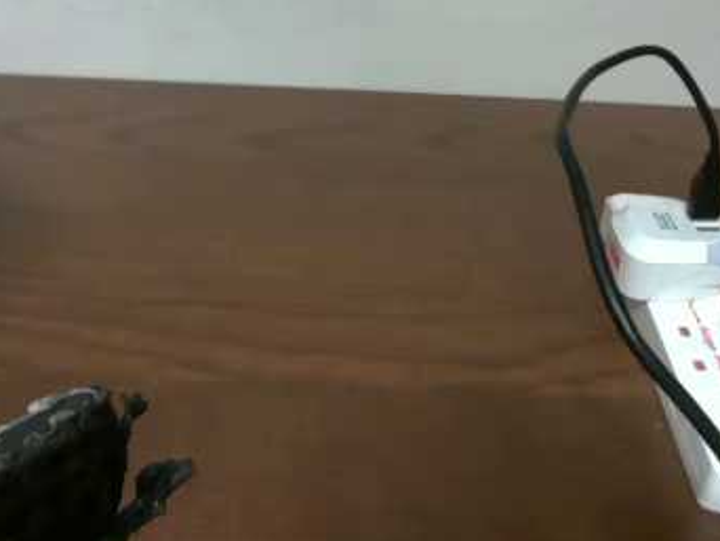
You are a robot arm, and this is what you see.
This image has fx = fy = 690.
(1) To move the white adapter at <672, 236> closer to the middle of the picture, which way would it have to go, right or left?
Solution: left
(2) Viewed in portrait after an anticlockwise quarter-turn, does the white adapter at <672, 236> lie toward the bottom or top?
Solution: top
